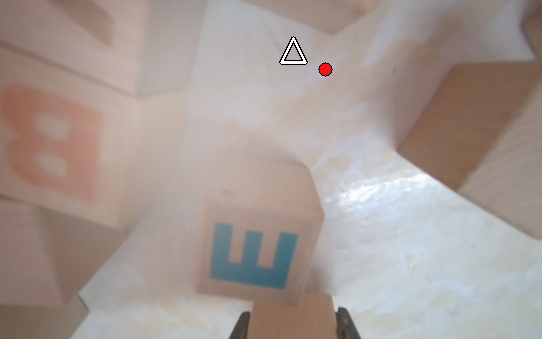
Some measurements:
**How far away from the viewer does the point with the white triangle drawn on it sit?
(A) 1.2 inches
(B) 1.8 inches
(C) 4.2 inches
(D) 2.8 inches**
D

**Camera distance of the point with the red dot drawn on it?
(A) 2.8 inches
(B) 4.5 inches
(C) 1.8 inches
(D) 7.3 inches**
A

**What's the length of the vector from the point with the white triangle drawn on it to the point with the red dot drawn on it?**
0.4 inches.

